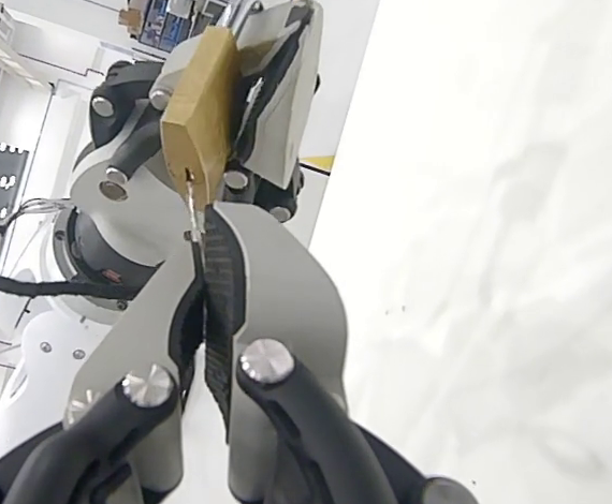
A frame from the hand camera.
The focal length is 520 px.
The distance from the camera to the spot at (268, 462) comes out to 9 cm.
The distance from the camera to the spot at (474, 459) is 32 cm.
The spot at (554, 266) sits 30 cm from the camera.
